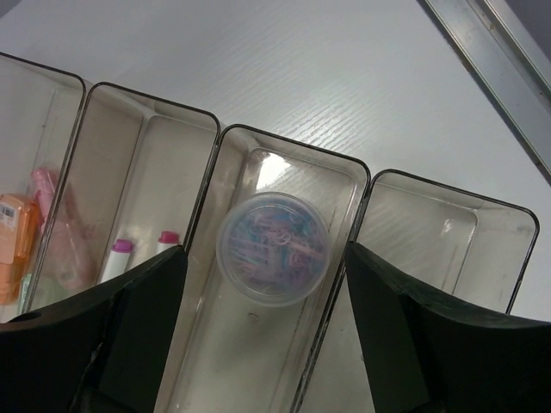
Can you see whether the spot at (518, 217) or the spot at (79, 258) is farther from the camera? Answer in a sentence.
The farther one is the spot at (79, 258).
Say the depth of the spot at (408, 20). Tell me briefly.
Approximately 22.4 cm.
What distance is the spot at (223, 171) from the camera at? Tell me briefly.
20.4 cm, roughly.
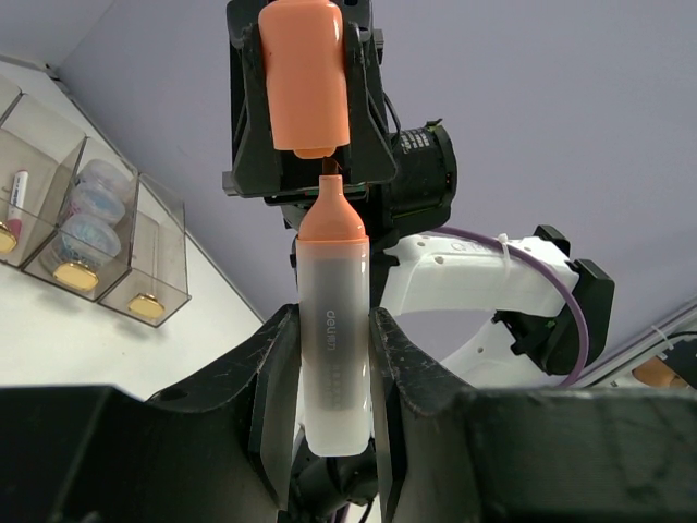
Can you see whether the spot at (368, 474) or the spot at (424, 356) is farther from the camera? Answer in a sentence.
The farther one is the spot at (368, 474).
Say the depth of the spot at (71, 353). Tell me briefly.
Approximately 41.1 cm.
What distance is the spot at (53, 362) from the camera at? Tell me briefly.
39.1 cm, roughly.
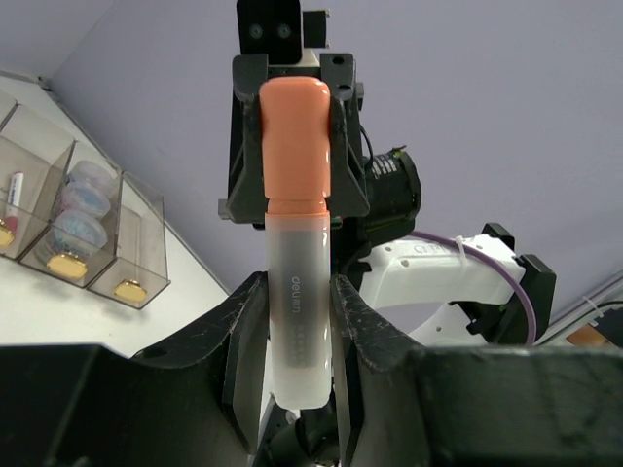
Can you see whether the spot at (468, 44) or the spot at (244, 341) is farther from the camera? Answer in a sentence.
The farther one is the spot at (468, 44).
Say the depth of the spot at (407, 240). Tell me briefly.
Approximately 37.7 cm.
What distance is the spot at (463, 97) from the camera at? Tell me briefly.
67.2 cm, roughly.
